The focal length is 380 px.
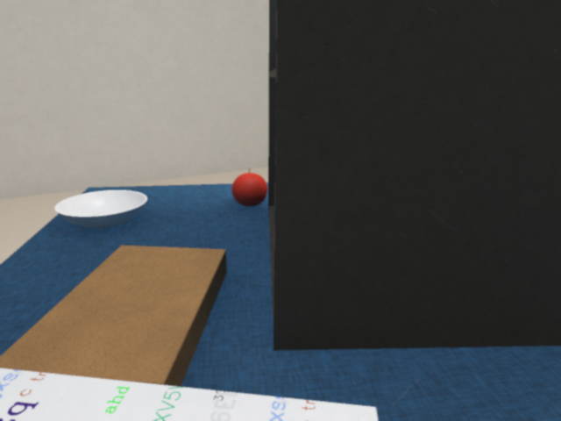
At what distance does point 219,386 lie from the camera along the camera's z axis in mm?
285

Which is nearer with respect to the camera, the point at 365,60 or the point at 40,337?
the point at 365,60

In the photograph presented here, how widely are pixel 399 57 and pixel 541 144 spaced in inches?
4.85

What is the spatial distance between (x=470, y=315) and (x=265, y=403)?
0.708 ft

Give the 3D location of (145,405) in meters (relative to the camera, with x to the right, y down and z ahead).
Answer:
(-0.064, 0.092, 0.180)

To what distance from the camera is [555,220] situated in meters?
0.294

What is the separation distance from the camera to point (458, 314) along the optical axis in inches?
12.54

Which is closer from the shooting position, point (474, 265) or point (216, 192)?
point (474, 265)

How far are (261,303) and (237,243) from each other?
0.153 metres

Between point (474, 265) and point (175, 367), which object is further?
point (474, 265)

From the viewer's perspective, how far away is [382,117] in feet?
0.859

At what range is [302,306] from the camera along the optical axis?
31.0 cm

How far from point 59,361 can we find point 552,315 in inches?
15.27

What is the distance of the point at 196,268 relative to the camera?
15.44 inches

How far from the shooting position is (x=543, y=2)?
0.242 m

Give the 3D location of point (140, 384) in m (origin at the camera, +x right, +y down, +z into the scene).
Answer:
(-0.070, 0.087, 0.192)

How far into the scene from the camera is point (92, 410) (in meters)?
0.176
